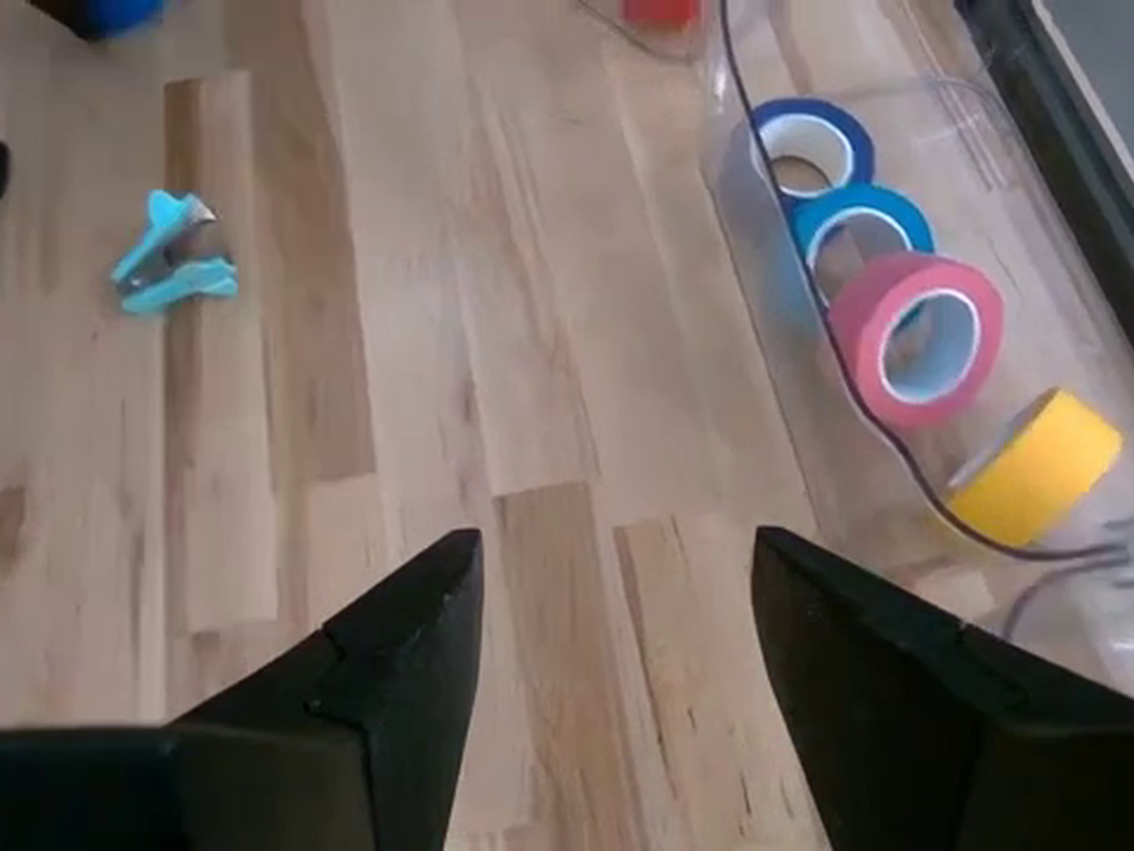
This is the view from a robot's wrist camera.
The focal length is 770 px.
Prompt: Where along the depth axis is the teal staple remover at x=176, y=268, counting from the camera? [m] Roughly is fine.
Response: About 0.33 m.

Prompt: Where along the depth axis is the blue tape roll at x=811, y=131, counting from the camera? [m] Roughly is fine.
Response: About 0.34 m.

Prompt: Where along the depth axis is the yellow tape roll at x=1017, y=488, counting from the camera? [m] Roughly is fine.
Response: About 0.24 m.

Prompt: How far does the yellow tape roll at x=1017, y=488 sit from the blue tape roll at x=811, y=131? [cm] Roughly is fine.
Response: About 18 cm.

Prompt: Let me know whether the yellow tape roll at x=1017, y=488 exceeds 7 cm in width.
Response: No.

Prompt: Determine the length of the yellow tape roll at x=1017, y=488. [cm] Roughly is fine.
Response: About 5 cm.

